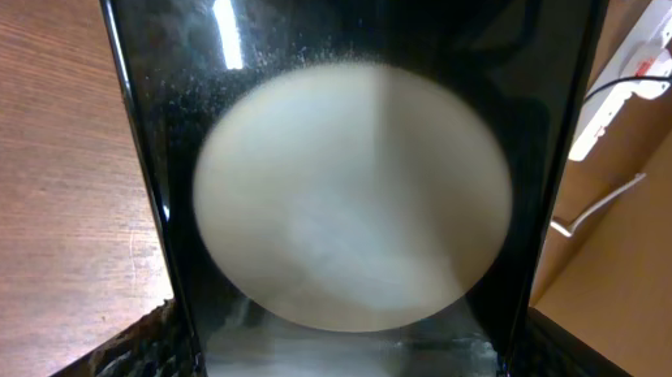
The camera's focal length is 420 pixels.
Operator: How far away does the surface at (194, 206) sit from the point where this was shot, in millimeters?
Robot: 79 mm.
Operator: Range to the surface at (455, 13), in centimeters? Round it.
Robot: Roughly 6 cm from the viewpoint.
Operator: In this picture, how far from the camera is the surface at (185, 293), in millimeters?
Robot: I'd estimate 88 mm.
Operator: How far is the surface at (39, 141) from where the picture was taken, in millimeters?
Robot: 218 mm, roughly.
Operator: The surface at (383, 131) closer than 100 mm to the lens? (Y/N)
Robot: Y.
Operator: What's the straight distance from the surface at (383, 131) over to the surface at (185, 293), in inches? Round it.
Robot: My estimate is 2 in.
